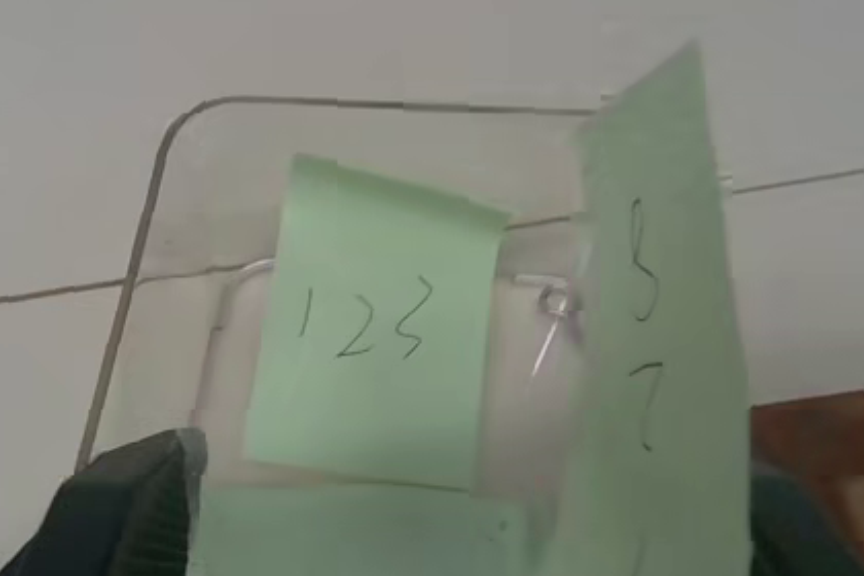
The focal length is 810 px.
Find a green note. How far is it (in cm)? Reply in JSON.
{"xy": [375, 326], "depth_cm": 21.1}
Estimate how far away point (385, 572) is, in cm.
17.7
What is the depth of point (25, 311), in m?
0.238
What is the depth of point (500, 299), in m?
0.217
